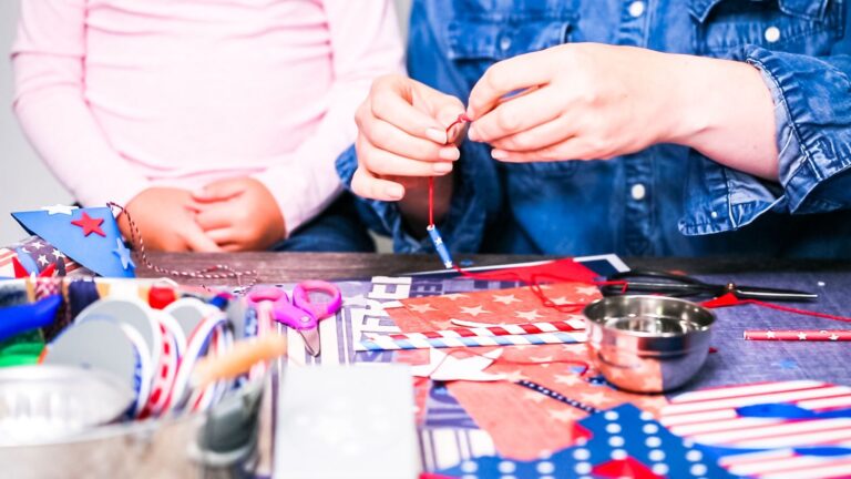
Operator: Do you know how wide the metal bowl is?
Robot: around 0.3 ft
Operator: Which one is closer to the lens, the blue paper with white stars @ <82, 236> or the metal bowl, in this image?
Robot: the metal bowl
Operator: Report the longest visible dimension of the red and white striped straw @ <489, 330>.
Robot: around 0.6 ft
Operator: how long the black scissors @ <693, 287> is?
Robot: around 0.6 ft
